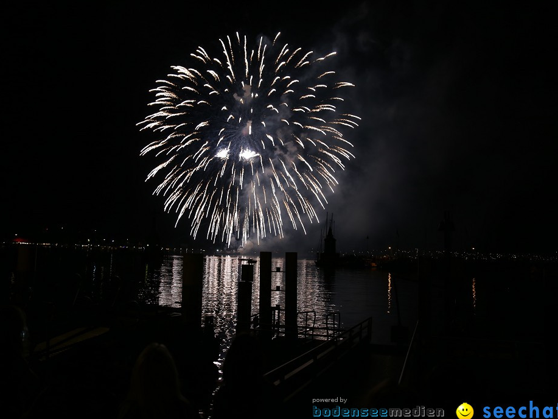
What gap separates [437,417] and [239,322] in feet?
64.8

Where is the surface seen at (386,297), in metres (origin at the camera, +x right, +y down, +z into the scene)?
(20.70, 17.50, 75.62)

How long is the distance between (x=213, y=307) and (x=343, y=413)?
43.3 m

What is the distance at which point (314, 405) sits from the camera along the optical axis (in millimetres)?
10517

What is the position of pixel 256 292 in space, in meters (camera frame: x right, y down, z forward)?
(-4.35, 16.21, 73.39)

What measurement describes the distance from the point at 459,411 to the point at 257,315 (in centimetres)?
3115

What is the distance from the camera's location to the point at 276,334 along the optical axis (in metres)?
25.1

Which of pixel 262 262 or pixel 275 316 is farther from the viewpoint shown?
pixel 275 316

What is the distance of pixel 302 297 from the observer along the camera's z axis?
221 ft

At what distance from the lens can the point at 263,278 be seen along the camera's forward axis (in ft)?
82.7

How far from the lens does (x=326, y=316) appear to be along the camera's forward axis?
2402 cm

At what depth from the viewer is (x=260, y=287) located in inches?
1001

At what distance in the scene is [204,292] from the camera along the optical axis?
2688 inches

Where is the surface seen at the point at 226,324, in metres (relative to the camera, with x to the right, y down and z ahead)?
(-4.95, 10.88, 35.88)

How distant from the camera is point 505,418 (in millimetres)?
6443

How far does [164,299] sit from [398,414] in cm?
5536

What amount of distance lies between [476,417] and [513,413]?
14.2ft

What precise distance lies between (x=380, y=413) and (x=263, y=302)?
22824 millimetres

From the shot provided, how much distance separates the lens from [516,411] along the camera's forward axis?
7.13 m
